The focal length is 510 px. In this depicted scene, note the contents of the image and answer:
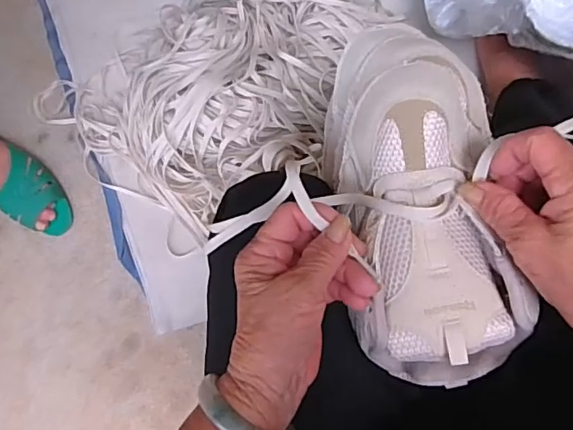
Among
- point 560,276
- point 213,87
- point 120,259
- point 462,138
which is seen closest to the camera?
point 560,276

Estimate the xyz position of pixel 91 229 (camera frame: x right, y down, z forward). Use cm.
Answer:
(-31.1, 2.4, 81.9)

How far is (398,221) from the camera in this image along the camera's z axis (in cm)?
33.0

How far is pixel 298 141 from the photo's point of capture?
61.2 centimetres

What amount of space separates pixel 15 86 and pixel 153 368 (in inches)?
19.82

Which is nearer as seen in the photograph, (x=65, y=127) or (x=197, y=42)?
(x=197, y=42)

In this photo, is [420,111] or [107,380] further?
[107,380]

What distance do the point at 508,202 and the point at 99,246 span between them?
26.49 inches

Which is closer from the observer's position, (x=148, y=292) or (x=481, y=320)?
(x=481, y=320)

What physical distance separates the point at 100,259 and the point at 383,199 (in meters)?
0.604

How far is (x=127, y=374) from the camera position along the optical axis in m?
0.831

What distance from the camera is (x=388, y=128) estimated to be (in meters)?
0.332

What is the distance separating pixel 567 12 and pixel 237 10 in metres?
0.396

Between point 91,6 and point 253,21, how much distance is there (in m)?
0.312

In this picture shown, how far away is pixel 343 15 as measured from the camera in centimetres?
66.5

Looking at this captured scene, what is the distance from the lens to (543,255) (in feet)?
0.905

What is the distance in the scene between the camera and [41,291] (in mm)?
832

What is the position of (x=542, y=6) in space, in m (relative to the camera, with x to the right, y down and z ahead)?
(0.280, -0.229, 0.563)

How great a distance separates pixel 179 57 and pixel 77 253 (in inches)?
14.33

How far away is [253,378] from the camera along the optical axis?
0.930ft

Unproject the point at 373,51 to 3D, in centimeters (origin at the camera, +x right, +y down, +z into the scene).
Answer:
(6.4, -12.1, 38.0)

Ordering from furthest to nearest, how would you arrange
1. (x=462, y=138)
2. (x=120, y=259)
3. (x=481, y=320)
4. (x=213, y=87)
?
(x=120, y=259)
(x=213, y=87)
(x=462, y=138)
(x=481, y=320)

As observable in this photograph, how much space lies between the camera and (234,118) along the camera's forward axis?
0.638 m
